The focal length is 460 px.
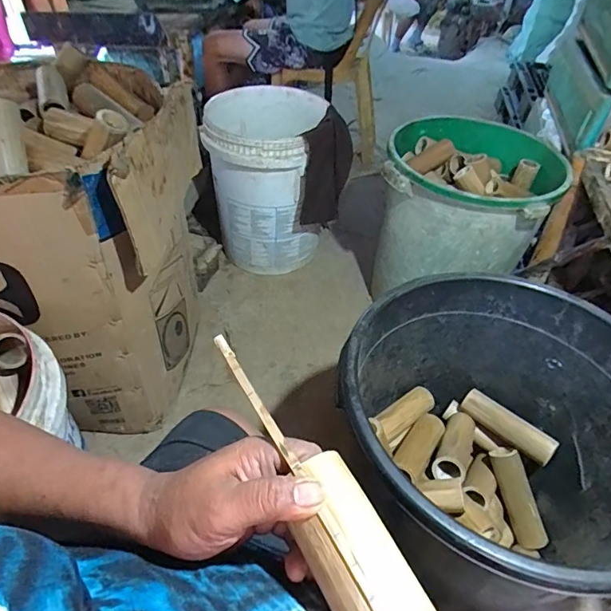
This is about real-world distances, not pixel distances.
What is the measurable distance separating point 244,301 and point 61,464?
47.51 inches

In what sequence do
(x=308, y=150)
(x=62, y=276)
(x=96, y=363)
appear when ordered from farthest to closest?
(x=308, y=150) > (x=96, y=363) > (x=62, y=276)

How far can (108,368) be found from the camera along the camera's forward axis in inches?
37.28

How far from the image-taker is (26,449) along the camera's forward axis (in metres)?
0.32

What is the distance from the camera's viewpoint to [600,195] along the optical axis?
1.05 metres

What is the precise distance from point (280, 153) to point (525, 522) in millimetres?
1046

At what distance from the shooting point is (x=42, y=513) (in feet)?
1.00

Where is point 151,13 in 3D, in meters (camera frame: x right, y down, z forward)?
(-0.571, -1.087, 1.692)

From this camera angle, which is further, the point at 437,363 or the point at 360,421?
the point at 437,363

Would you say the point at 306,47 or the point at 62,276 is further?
the point at 306,47

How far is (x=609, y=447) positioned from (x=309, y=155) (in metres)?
0.98

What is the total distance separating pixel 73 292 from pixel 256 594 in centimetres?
68.3

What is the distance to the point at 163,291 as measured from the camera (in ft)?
3.21

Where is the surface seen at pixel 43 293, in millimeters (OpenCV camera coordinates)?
(-450, -21, 783)

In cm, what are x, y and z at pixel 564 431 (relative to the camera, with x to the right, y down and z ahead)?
(49.1, 24.0, 87.1)

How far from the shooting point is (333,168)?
53.59 inches

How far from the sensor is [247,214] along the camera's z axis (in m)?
1.42

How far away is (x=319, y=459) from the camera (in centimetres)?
28.8

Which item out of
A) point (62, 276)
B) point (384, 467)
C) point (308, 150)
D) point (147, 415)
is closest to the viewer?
point (384, 467)

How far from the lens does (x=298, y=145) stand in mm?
1273

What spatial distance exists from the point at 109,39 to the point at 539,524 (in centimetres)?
190.2

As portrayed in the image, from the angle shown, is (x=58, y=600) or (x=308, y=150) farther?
(x=308, y=150)

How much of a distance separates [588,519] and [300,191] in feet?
3.42
